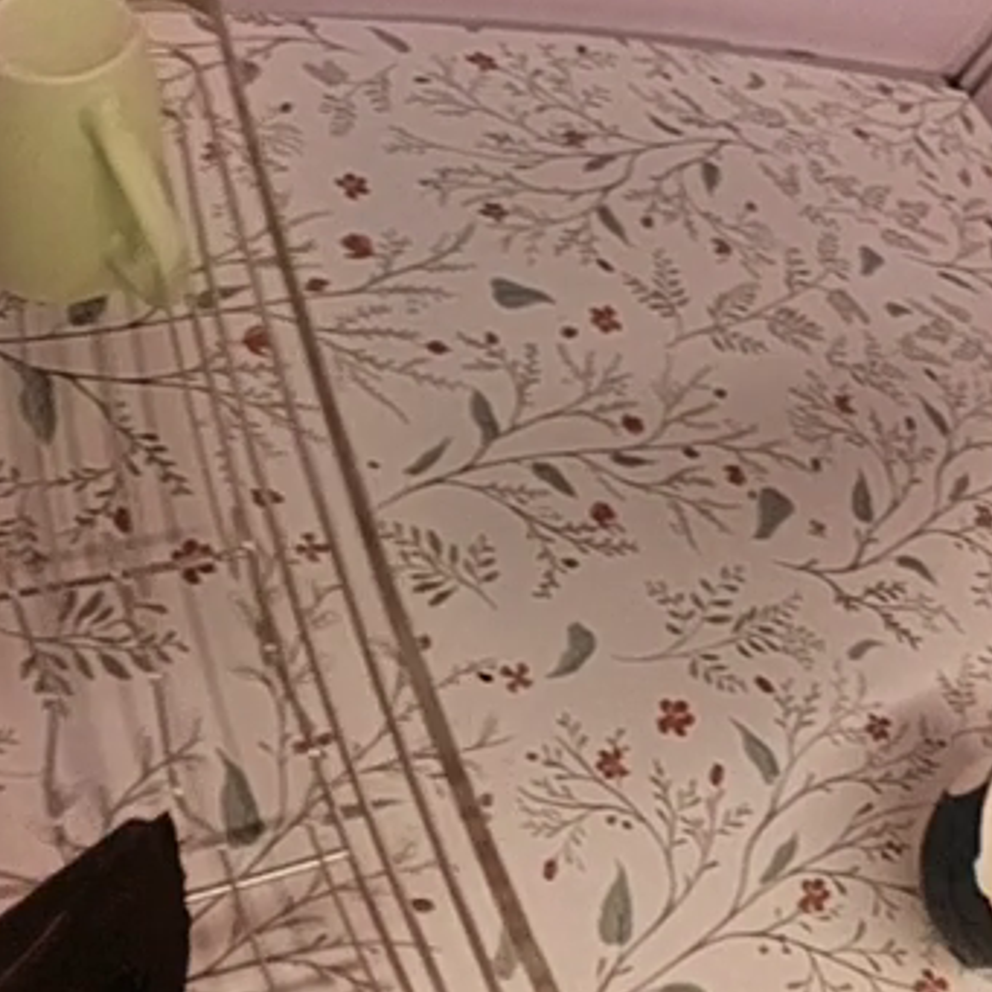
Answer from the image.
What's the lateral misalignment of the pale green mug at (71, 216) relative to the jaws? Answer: 7.3in to the left
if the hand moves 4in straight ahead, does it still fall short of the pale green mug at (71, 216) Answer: yes
